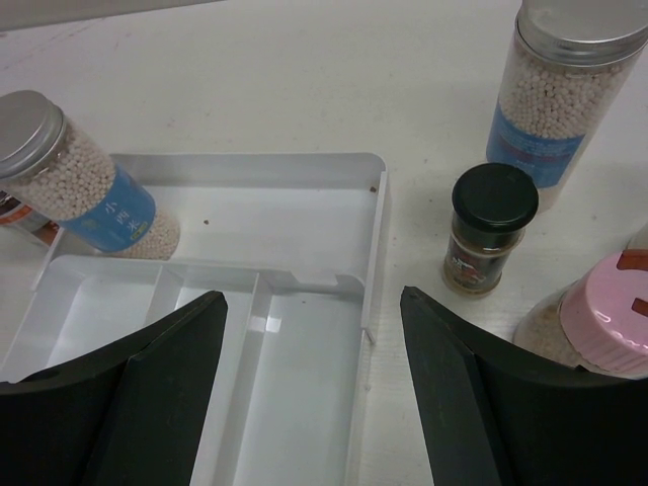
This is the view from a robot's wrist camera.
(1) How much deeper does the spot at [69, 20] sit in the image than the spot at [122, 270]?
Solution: roughly 253 mm
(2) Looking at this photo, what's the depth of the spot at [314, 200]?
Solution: roughly 341 mm
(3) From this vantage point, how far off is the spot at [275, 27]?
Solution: roughly 465 mm
